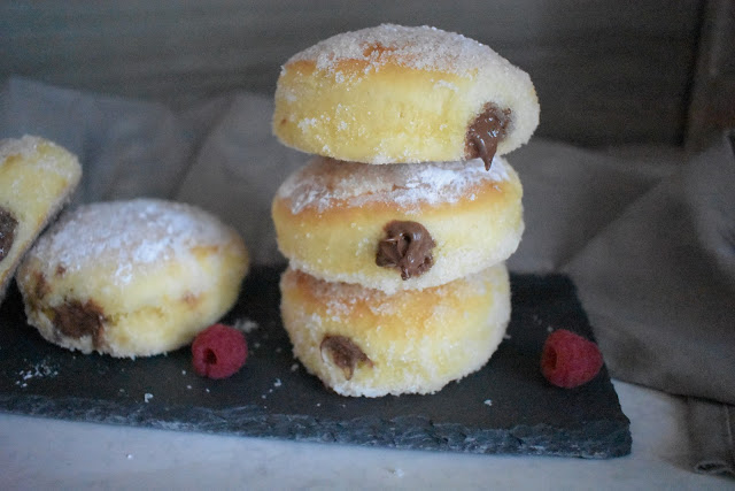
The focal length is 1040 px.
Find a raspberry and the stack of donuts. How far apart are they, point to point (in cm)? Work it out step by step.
Raspberry: at (570, 359), depth ~ 35.2 cm
Stack of donuts: at (400, 207), depth ~ 33.3 cm
Difference across the image ~ 7.7 cm
Depth difference = 35.2 - 33.3 = 1.9 cm
Straight-line distance = sqrt(difference across the image**2 + depth difference**2) = sqrt(7.7**2 + 1.9**2) = 7.9 cm
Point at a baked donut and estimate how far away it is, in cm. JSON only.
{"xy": [403, 98], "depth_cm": 31.9}
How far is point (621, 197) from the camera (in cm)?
43.9
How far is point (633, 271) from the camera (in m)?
0.406
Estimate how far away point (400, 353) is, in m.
0.346
